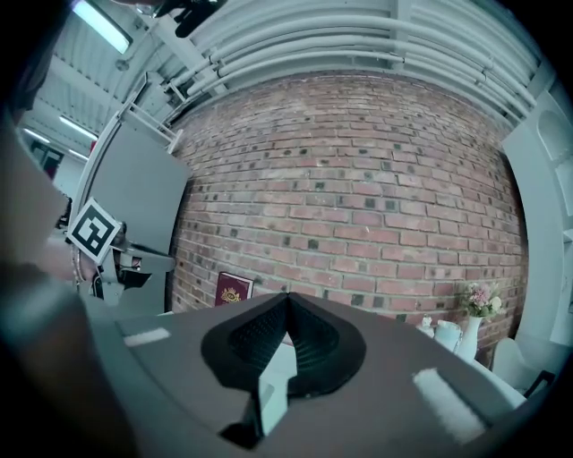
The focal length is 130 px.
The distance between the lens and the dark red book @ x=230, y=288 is 0.488 meters.
